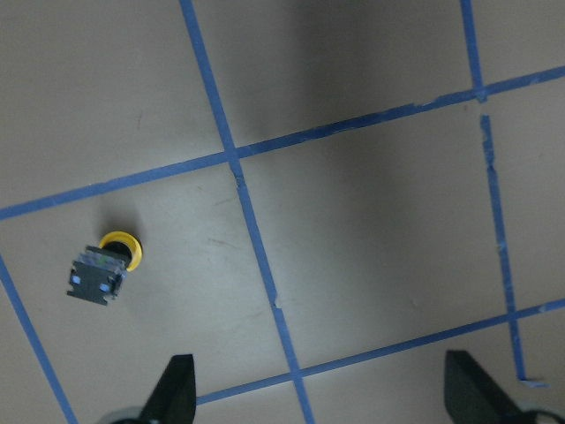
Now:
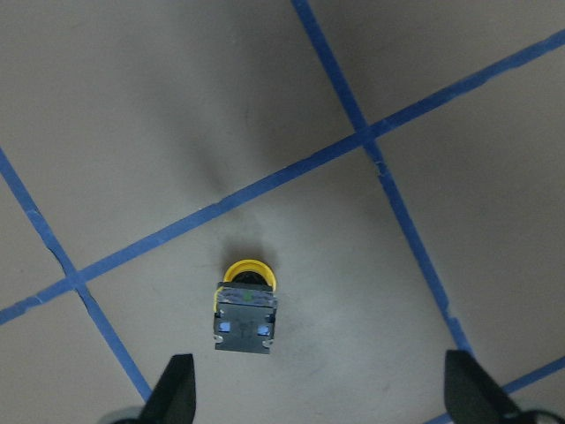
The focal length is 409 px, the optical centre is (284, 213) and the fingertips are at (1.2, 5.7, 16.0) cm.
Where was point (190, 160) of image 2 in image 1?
[88, 145]
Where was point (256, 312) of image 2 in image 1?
[101, 274]
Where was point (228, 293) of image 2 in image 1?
[87, 256]
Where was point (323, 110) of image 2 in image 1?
[201, 129]
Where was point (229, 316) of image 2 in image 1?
[80, 273]
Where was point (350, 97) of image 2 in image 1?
[225, 123]
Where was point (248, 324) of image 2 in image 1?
[93, 281]
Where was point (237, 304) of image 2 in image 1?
[89, 265]
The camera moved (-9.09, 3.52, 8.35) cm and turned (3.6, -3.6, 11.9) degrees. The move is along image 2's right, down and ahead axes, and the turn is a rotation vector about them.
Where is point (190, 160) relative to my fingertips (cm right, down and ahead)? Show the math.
In image 1: (88, 145)
Lens distortion: small
With the camera's turn undone = (88, 145) rotated by (-3.6, 3.6, -11.9) degrees = (113, 210)
Shift in x = 113 - 190 = -77 px
Pixels from centre = 113 - 284 = -171 px
Depth = (focal length * move right - pixels from centre * move ahead) / shift = (409 * (-9.09) - (-171) * 8.35) / (-77) = (-3717.81 - (-1427.85)) / (-77) = -2289.96 / (-77) = 29.7 cm
Right of the camera = (x - centre x) * depth / focal length = (190 - 284) * 29.7 / 409 = -6.8 cm
Down from the camera = (y - centre y) * depth / focal length = (160 - 213) * 29.7 / 409 = -3.8 cm
From the fingertips = (right, down, depth) - fingertips = (-6.8, -3.8, 29.7) - (1.2, 5.7, 16.0) = (-8.0, -9.5, 13.7) cm
Between the fingers? no
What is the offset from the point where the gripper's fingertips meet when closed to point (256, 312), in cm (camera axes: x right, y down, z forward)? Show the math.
In image 1: (101, 274)
Lens distortion: small
With the camera's turn undone = (101, 274) rotated by (-3.6, 3.6, -11.9) degrees = (147, 332)
Shift in x = 147 - 256 = -109 px
Pixels from centre = 147 - 284 = -137 px
Depth = (focal length * move right - pixels from centre * move ahead) / shift = (409 * (-9.09) - (-137) * 8.35) / (-109) = (-3717.81 - (-1143.95)) / (-109) = -2573.86 / (-109) = 23.6 cm
Right of the camera = (x - centre x) * depth / focal length = (256 - 284) * 23.6 / 409 = -1.6 cm
Down from the camera = (y - centre y) * depth / focal length = (312 - 213) * 23.6 / 409 = 5.7 cm
From the fingertips = (right, down, depth) - fingertips = (-1.6, 5.7, 23.6) - (1.2, 5.7, 16.0) = (-2.8, 0.0, 7.6) cm
Between the fingers? no
